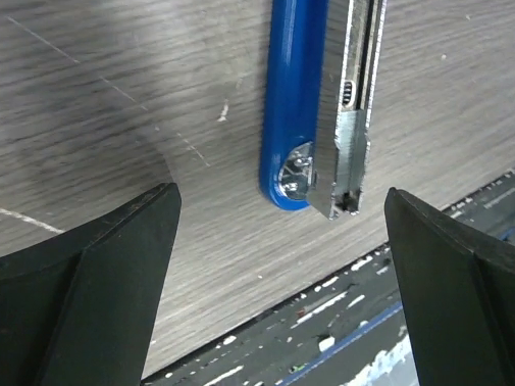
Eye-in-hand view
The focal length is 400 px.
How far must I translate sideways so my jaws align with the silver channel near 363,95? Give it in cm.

Right 3.0 centimeters

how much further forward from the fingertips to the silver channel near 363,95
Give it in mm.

24 millimeters

